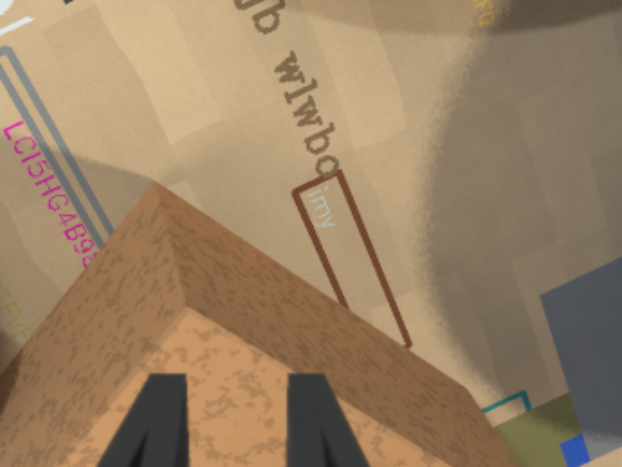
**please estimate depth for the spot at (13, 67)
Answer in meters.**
The range from the camera to the spot at (13, 67) is 0.192 meters.

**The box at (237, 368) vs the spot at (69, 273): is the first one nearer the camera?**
Yes.

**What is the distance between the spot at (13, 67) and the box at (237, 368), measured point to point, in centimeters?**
The straight-line distance between the spot at (13, 67) and the box at (237, 368) is 7.8 centimeters.

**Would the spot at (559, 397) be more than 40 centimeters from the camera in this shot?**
No.

